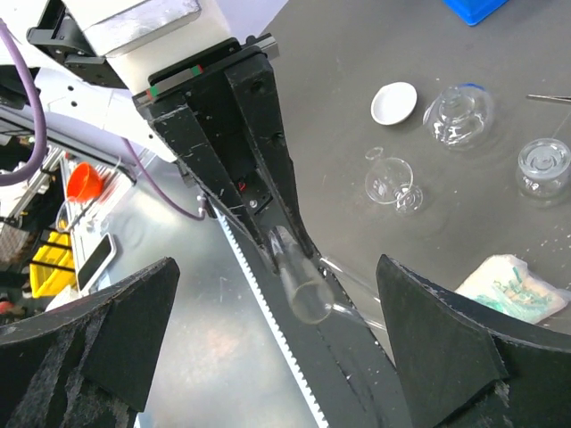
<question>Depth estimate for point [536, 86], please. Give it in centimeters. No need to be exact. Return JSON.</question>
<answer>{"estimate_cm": 41}</answer>
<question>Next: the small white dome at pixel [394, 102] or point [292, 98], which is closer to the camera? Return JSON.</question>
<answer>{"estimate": "small white dome at pixel [394, 102]"}</answer>
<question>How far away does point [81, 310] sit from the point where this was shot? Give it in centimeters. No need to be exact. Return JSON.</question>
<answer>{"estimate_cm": 9}</answer>
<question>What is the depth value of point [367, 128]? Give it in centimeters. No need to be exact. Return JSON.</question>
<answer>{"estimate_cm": 53}</answer>
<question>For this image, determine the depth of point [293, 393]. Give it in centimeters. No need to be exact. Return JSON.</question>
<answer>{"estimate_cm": 48}</answer>
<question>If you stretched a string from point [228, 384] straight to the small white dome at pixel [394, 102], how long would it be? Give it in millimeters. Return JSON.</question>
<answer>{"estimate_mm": 495}</answer>
